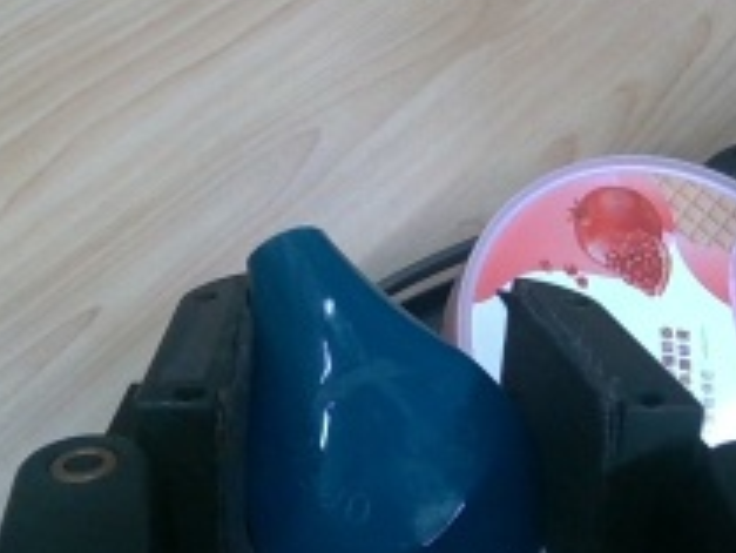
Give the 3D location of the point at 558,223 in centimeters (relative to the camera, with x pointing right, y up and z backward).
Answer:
(4.4, 1.2, -18.4)

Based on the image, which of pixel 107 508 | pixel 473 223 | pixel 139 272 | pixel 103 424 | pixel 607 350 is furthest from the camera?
pixel 473 223

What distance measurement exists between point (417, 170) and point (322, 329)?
0.180 metres

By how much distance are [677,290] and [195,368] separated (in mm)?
133

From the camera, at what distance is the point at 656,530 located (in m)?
0.079

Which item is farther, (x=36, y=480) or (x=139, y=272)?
(x=139, y=272)

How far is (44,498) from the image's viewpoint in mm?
65

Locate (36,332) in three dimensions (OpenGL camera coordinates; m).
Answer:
(-0.104, -0.018, -0.231)

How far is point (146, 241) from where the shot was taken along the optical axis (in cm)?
24.7

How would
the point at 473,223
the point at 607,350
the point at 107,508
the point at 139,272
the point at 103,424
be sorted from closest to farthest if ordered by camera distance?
the point at 107,508
the point at 607,350
the point at 103,424
the point at 139,272
the point at 473,223

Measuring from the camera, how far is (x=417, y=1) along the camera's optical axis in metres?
0.300

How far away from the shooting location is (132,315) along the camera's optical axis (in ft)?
0.778

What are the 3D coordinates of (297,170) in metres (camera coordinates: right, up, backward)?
(-0.025, 0.036, -0.264)

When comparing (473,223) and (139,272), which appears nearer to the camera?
(139,272)

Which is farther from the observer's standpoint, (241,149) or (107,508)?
(241,149)

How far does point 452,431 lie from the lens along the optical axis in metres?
0.091

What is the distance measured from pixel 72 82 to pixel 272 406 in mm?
214

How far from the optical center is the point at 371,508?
0.285ft

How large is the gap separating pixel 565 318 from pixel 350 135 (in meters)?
0.187

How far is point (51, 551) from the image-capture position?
0.059 meters

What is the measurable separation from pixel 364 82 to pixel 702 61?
13.1 centimetres

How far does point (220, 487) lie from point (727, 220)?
6.13 inches

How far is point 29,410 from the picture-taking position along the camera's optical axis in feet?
0.726
